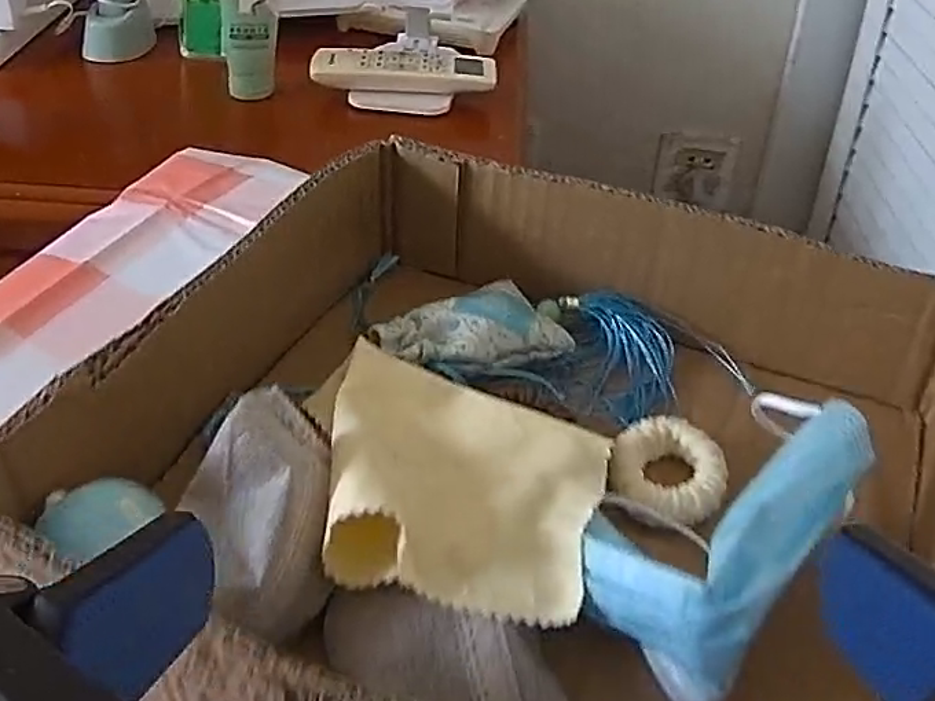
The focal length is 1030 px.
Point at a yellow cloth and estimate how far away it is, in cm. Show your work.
Position in the image: (468, 495)
Endpoints: (334, 459), (592, 512)
Span in pixels = sqrt((592 - 334)^2 + (512 - 459)^2) = 263 px
Physical span: about 7.6 cm
Depth = focal length * physical span / span in pixels = 1030 * 7.6 / 263 = 29.8 cm
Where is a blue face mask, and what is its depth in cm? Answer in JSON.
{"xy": [696, 626], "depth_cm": 24.1}
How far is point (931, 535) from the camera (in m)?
0.296
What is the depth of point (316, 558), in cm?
27.0
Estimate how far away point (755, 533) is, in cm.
25.3
